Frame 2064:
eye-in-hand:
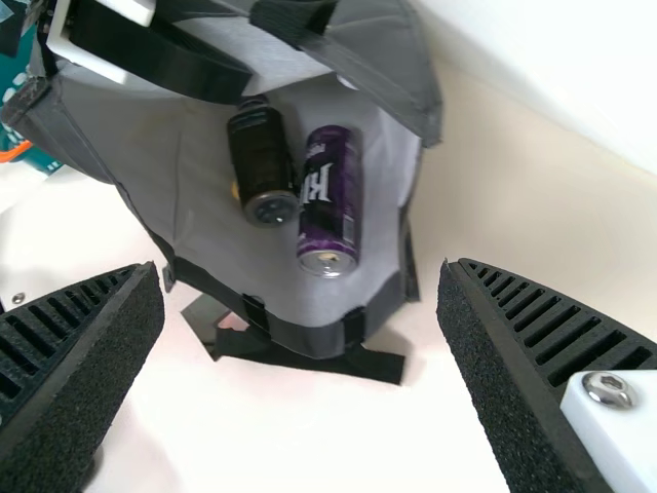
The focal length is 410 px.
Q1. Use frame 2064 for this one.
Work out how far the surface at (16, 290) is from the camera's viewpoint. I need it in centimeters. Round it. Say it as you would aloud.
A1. Forty-eight centimetres

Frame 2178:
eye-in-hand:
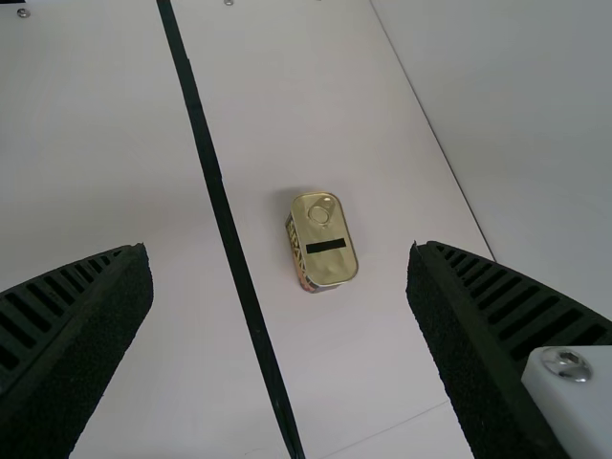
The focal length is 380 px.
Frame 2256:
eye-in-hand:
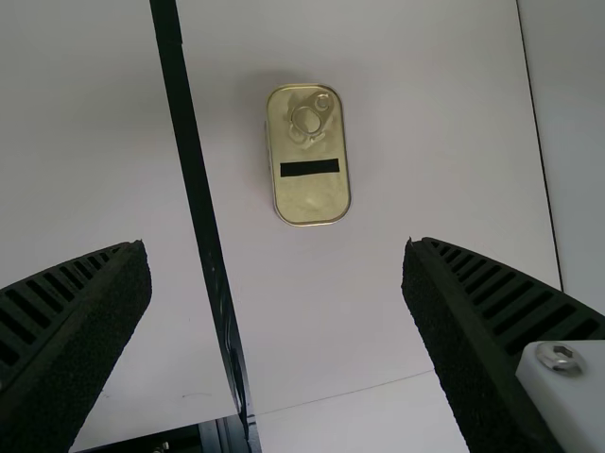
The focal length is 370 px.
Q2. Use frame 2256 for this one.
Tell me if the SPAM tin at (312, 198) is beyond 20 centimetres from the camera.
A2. Yes

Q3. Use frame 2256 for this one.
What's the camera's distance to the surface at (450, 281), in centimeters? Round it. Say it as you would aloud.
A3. Nine centimetres

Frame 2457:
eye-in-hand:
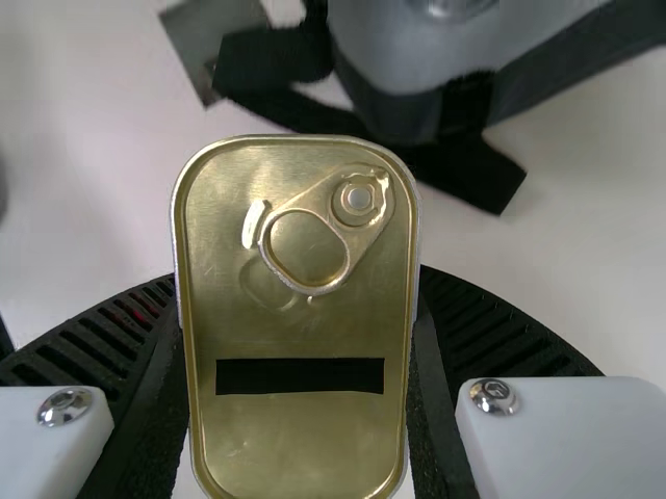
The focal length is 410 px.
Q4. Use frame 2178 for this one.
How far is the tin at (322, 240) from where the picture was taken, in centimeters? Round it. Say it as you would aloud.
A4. Thirty-nine centimetres

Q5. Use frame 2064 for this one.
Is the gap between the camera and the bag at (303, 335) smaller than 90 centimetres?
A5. Yes

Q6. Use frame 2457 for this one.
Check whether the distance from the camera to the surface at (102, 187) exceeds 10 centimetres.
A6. Yes

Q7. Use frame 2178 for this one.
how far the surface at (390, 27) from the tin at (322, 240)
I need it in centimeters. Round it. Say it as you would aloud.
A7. Thirty-eight centimetres

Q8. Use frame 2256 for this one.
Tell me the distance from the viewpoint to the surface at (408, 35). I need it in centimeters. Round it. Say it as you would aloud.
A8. Thirty-two centimetres

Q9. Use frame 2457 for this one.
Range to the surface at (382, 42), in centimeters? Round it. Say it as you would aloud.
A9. Twenty-three centimetres

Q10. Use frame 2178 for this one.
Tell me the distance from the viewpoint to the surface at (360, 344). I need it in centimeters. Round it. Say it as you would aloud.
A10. Forty centimetres

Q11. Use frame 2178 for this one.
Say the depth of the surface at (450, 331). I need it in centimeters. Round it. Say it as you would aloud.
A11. Eight centimetres

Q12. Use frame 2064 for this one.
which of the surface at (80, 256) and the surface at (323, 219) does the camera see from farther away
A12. The surface at (80, 256)

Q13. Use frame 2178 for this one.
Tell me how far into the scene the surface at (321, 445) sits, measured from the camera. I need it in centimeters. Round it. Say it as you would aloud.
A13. Thirty-six centimetres

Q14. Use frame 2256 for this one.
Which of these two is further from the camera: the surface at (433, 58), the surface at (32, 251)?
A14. The surface at (433, 58)

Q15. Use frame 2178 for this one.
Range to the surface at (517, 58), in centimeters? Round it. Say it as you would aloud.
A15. Thirty-nine centimetres

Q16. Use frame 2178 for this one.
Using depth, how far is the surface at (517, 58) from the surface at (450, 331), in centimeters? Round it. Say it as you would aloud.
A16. Forty-one centimetres

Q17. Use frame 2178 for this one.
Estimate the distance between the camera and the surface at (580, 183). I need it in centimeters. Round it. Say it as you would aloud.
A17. Thirty-six centimetres

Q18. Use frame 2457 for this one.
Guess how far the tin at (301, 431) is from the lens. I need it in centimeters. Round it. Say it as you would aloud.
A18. Nine centimetres

